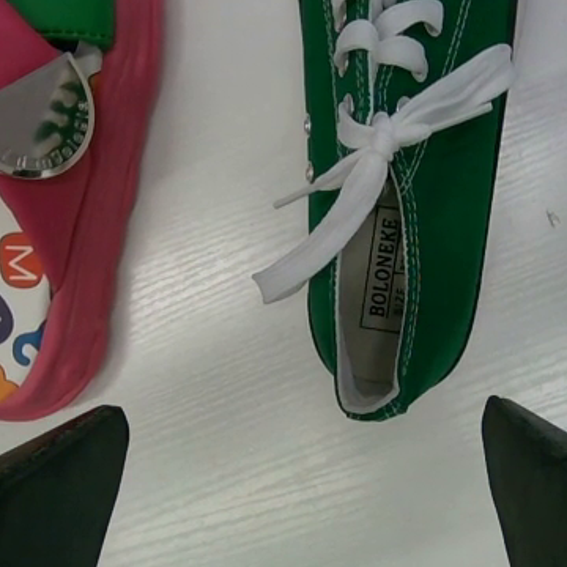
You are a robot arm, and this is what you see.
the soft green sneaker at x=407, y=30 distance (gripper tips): 13.0cm
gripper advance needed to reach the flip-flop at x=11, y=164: 9.8cm
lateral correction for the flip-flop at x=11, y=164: left
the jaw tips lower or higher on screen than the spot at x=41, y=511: higher
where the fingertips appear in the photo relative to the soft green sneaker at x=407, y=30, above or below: below
